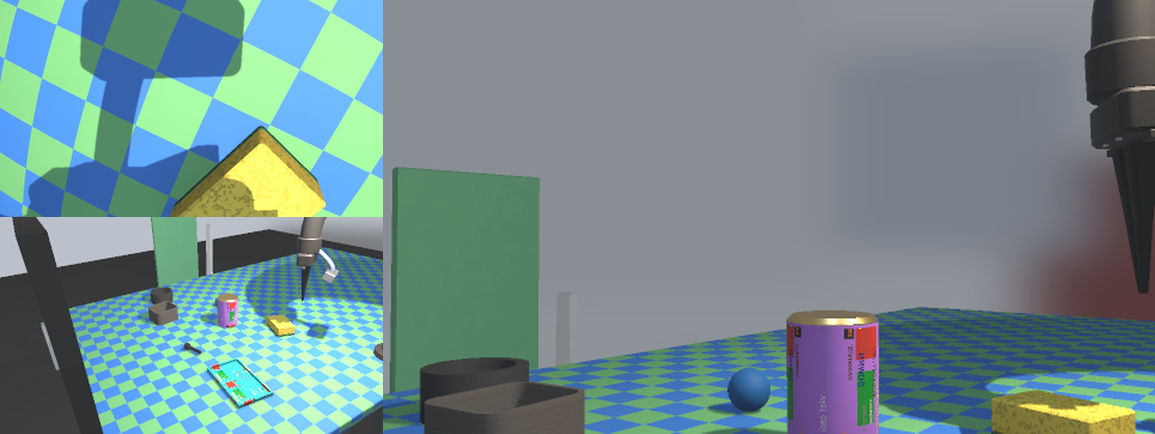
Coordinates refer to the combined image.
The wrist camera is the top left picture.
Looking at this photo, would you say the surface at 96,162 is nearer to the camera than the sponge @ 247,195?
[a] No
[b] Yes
[a]
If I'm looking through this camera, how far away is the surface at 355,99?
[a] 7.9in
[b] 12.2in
[a]
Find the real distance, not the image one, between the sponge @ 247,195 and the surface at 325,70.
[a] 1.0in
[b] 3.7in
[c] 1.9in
[b]
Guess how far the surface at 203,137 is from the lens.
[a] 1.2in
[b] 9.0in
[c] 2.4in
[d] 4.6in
[b]
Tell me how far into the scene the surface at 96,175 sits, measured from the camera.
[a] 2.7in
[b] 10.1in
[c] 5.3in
[b]
